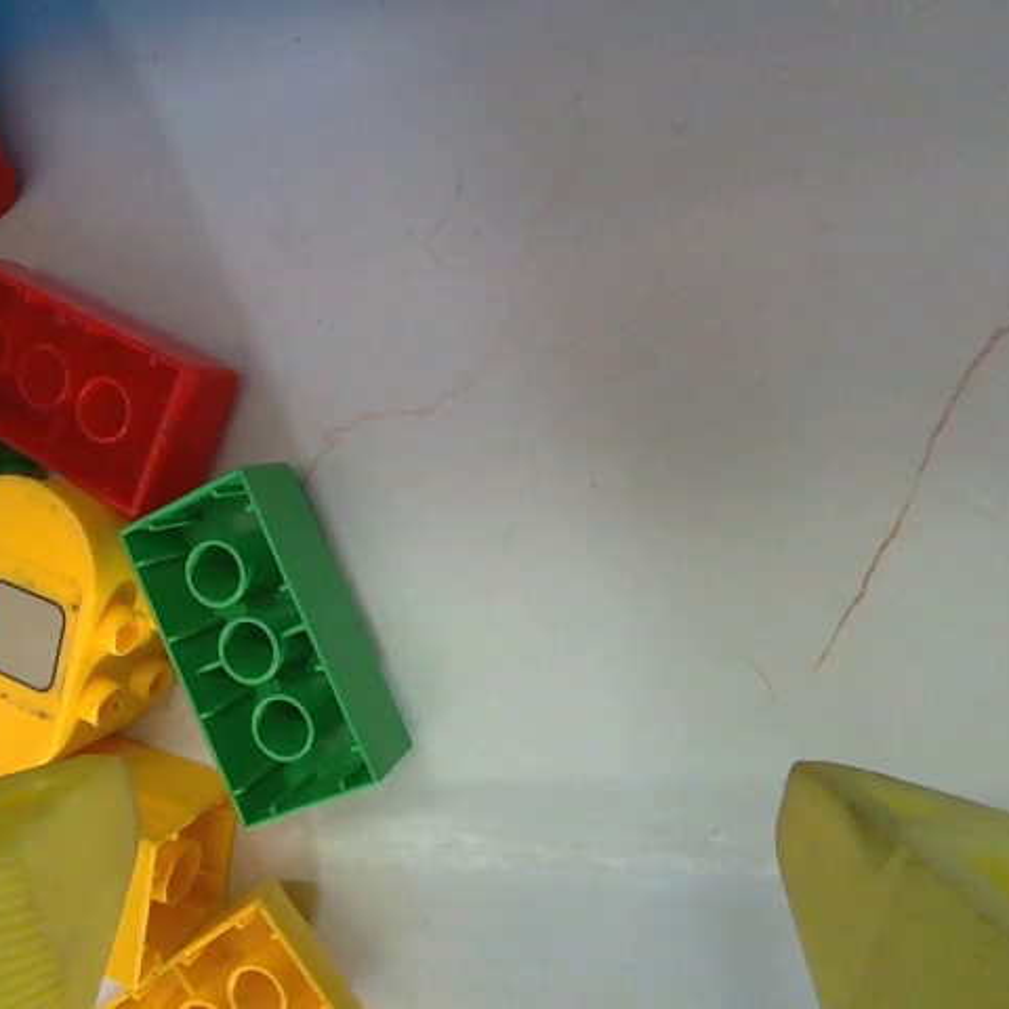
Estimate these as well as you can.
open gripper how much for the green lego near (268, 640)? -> around 1.4 inches
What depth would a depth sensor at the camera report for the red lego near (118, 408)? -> around 6.3 inches
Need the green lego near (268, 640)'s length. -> around 2.5 inches
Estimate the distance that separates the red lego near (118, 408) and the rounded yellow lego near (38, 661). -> around 2.0 inches
